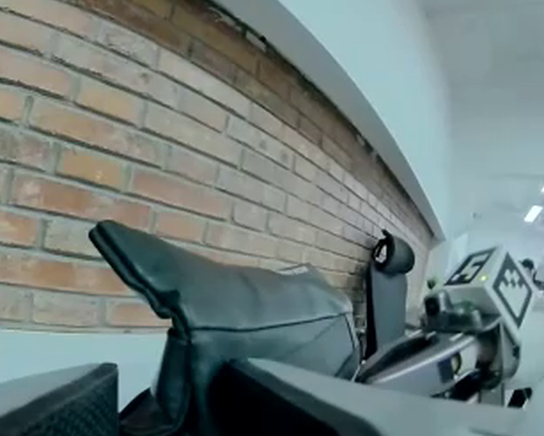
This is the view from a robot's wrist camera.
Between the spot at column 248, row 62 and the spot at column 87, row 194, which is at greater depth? spot at column 248, row 62
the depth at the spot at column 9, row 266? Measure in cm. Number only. 25.1
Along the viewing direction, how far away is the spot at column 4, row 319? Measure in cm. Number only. 24.1
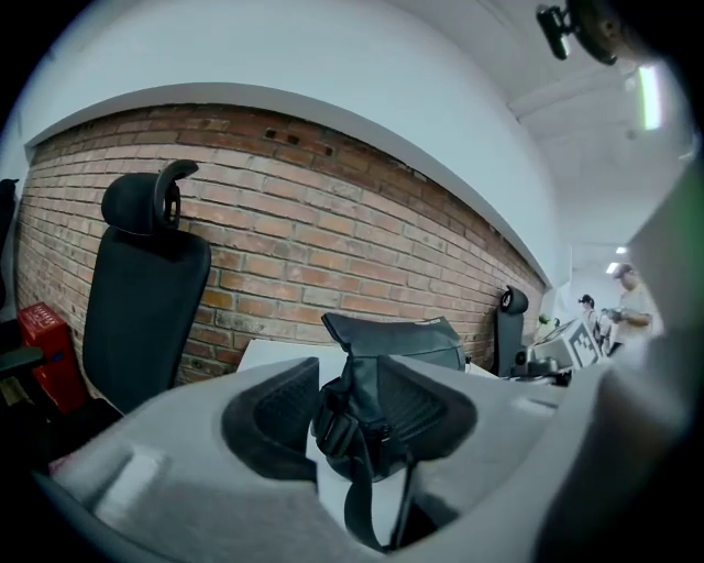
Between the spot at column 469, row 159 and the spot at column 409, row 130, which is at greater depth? spot at column 469, row 159
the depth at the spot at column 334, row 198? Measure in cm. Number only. 48.4
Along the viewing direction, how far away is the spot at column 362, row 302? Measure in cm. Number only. 55.4
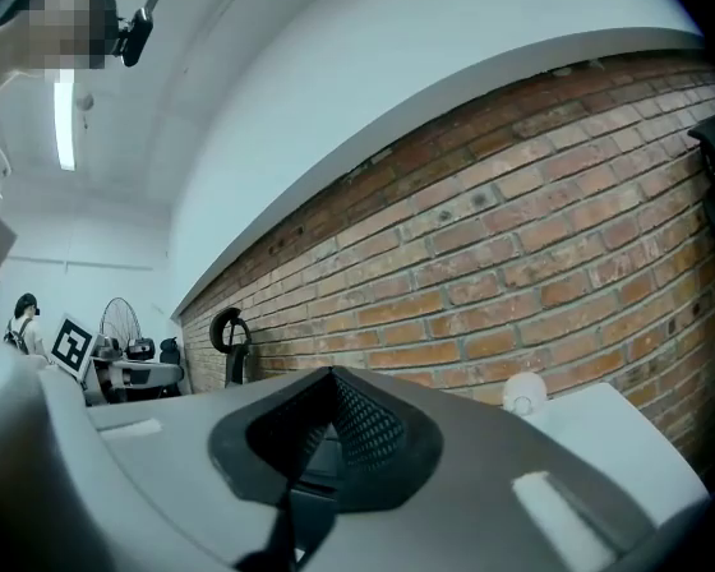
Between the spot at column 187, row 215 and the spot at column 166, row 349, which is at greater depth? spot at column 166, row 349
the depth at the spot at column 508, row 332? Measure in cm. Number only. 34.5
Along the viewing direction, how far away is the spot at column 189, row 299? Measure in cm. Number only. 131.8
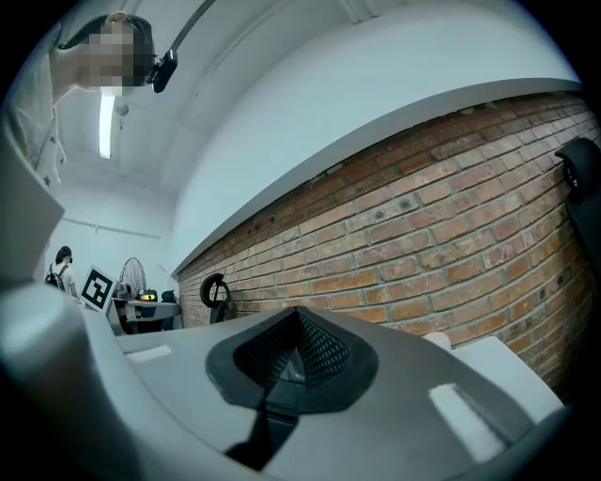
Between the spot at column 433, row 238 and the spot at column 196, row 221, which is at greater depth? spot at column 196, row 221
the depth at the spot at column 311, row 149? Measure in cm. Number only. 42.2
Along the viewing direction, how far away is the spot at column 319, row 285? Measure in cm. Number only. 49.3
